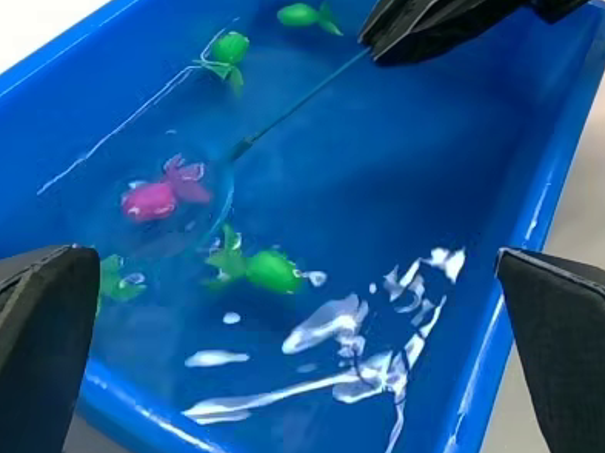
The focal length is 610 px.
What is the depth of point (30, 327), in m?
0.069
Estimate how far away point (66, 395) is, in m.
0.084
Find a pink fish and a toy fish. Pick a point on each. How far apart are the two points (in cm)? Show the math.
Pink fish: at (154, 201), depth ≈ 25.1 cm
Toy fish: at (268, 270), depth ≈ 23.0 cm
Offset in the image plane ≈ 5.5 cm
Depth offset = 25.1 − 23.0 = 2.1 cm
Straight-line distance = √(offset in the image plane² + depth offset²) = √(5.5² + 2.1²) = 5.9 cm
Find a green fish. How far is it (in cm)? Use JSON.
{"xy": [230, 48], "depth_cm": 30.8}
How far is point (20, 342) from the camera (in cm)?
6.7
